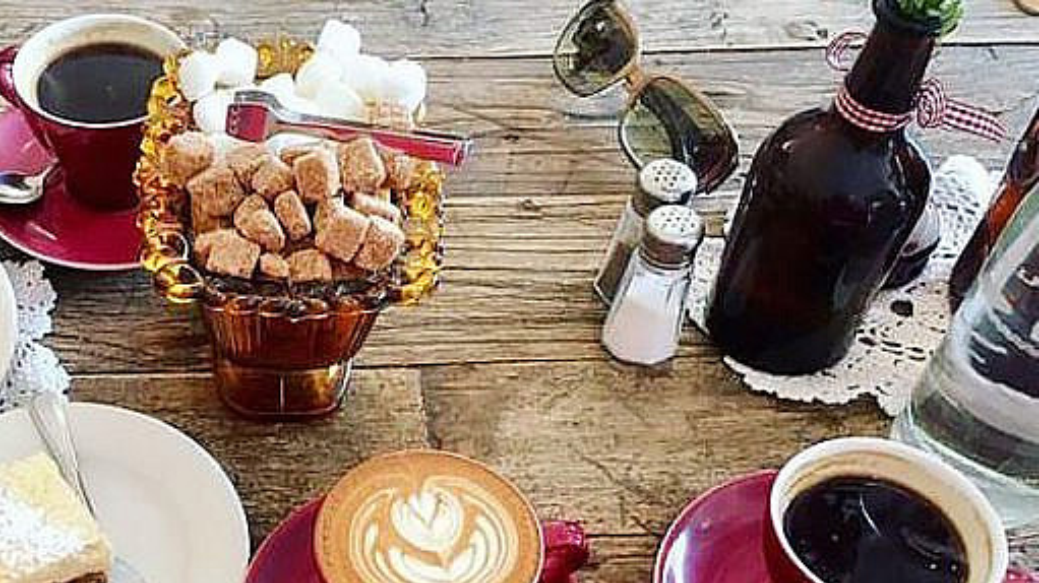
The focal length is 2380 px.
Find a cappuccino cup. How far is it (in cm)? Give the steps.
Position in the image: (434, 559)
Endpoints: (322, 577), (586, 535)
Size in pixels = √((586 - 322)² + (577 - 535)²) = 267 px
True size ≈ 11.4 cm
Depth = focal length · true size / size in pixels = 2380 · 11.4 / 267 = 101.6 cm
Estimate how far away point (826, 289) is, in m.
1.133
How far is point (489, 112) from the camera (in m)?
1.294
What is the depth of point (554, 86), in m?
1.308
